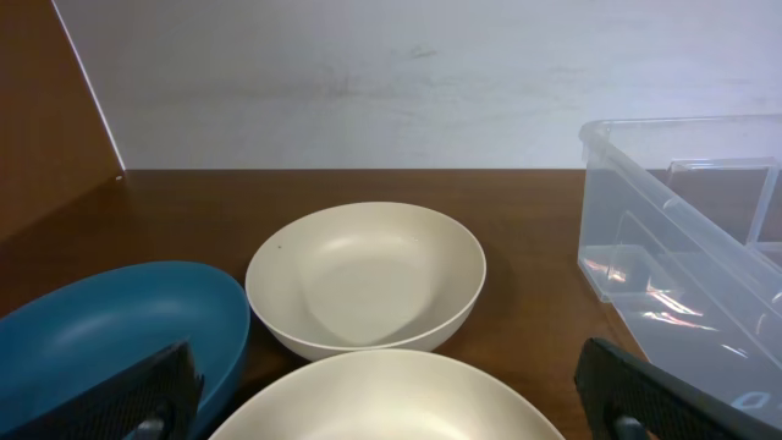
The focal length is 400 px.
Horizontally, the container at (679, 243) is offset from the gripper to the right.
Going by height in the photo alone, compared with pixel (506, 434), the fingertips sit higher.
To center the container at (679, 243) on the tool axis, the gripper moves 6.8 in to the right and 1.7 in down.
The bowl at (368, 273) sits 12.0 in from the gripper's fingertips.
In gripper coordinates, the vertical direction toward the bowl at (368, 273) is down.
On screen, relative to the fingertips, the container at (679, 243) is higher.
